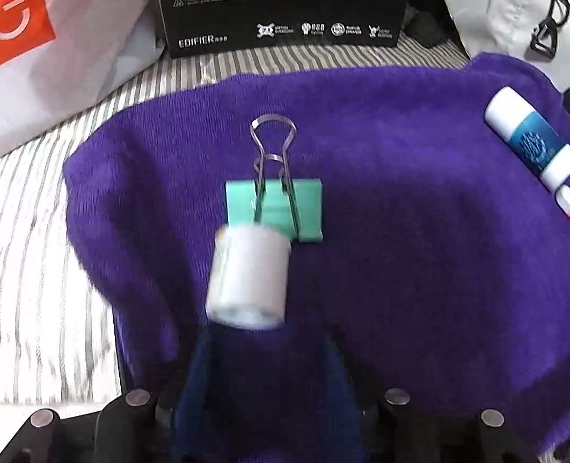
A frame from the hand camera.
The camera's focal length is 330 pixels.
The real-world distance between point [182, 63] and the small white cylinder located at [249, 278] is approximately 21.2 centimetres.
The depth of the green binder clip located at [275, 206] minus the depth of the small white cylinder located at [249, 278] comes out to 2.8 centimetres.
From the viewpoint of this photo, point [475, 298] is 13.6 centimetres away.
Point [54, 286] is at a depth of 13.6 centimetres.
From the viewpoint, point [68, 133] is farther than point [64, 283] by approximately 5.7 centimetres.
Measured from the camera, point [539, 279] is 14.2 centimetres away.
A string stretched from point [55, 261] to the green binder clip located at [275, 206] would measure 11.9 centimetres.
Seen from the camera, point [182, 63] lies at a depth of 23.7 centimetres.
